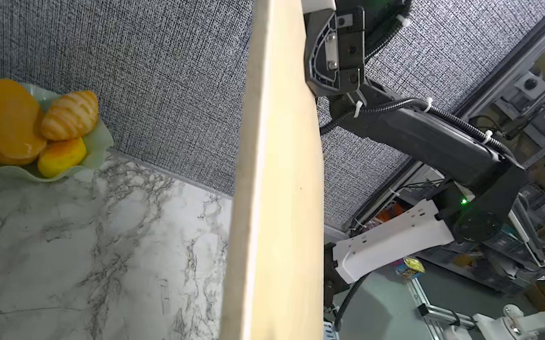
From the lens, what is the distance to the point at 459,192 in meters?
0.412

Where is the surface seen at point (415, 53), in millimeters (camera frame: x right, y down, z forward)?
(309, -234, 630)

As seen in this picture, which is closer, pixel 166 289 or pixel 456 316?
pixel 166 289

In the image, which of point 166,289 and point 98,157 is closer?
point 166,289

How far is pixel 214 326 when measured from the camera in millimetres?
459

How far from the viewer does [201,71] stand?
2.034 ft

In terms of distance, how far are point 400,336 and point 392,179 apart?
404 millimetres

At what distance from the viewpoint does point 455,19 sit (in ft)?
1.964

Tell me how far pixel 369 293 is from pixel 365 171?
1.061 ft

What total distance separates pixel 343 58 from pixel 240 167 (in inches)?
8.22

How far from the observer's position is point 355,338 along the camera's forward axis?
0.614 metres

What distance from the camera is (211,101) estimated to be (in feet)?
2.159

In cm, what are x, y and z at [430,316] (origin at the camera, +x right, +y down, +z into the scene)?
(47.7, 41.5, 81.1)

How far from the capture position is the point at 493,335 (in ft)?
2.860

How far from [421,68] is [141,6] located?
0.587 meters

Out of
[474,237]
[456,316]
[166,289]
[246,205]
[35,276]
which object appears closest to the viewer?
[246,205]

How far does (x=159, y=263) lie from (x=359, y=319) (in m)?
0.490

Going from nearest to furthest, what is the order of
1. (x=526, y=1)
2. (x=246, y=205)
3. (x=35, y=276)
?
(x=246, y=205) → (x=35, y=276) → (x=526, y=1)

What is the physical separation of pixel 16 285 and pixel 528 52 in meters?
0.997

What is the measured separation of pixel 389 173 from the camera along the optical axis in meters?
0.826

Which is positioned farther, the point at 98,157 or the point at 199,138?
the point at 199,138

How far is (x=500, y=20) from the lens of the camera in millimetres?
609

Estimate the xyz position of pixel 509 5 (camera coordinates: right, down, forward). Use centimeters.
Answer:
(47.7, -31.0, 59.4)
